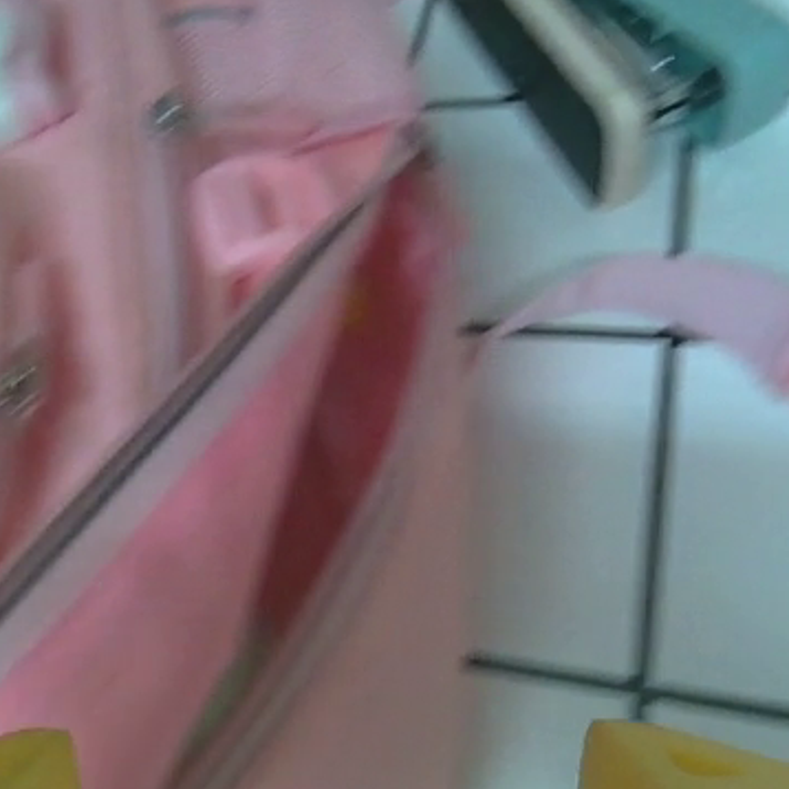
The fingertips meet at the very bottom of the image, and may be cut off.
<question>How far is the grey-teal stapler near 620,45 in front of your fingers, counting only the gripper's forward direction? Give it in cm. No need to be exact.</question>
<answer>~22 cm.</answer>
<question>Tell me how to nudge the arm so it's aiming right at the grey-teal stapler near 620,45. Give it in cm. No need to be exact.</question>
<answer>Right 9 cm, up 7 cm.</answer>
